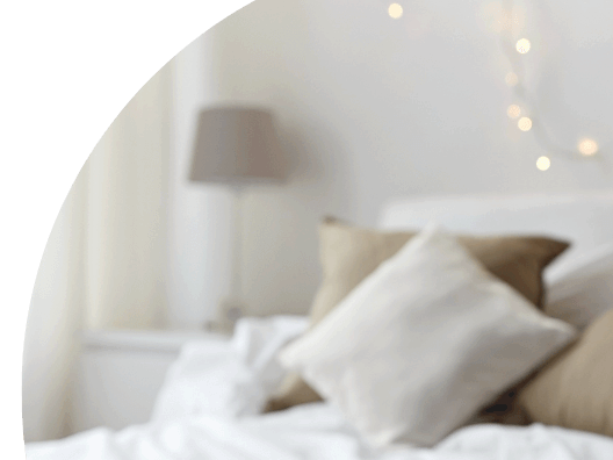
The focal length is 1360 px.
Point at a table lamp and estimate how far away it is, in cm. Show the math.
Location: (238, 169)
Edges: (233, 326), (238, 106)
Apparent size = sqrt((238 - 233)^2 + (326 - 106)^2) = 220 px
True size: about 44.1 cm
Distance from the camera = focal length * true size / apparent size = 1360 * 44.1 / 220 = 272.6 cm
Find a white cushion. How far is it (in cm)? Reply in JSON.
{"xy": [563, 220], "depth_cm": 237.4}
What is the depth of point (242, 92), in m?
2.89
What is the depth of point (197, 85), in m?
2.88
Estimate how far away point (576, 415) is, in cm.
184.8
